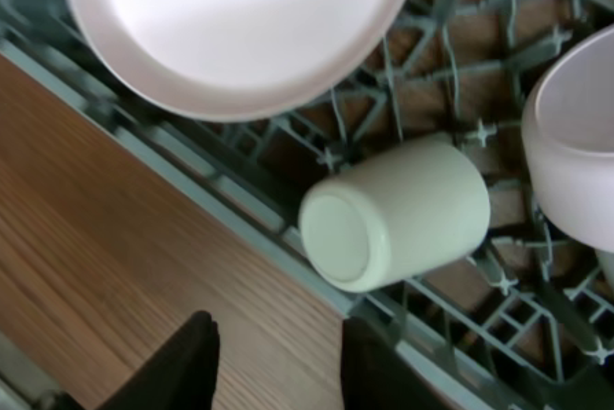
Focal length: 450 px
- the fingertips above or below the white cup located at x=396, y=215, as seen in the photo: below
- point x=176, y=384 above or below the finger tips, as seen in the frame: below
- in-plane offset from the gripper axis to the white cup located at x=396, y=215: right by 6 cm / down by 4 cm
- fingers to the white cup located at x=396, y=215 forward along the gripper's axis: 11 cm
